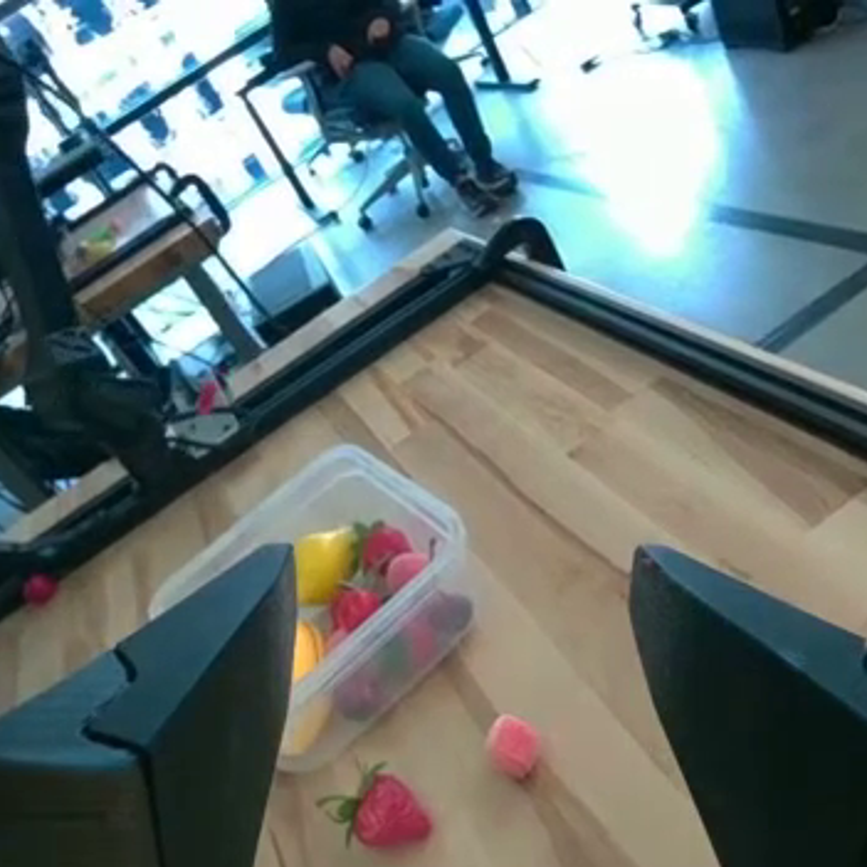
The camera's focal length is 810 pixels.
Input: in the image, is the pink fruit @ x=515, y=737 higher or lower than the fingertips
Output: In the image, the pink fruit @ x=515, y=737 appears lower than the fingertips.
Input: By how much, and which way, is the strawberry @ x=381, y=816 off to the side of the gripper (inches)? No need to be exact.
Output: 1 inch to the left.
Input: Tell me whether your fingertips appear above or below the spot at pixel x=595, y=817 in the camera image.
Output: The fingertips appear above the spot at pixel x=595, y=817 in the camera image.
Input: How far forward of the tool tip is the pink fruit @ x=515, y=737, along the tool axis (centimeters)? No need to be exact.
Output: 20 centimeters.
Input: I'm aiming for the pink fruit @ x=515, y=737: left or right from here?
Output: Right.
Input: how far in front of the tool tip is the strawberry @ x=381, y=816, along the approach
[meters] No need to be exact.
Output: 0.19 meters.
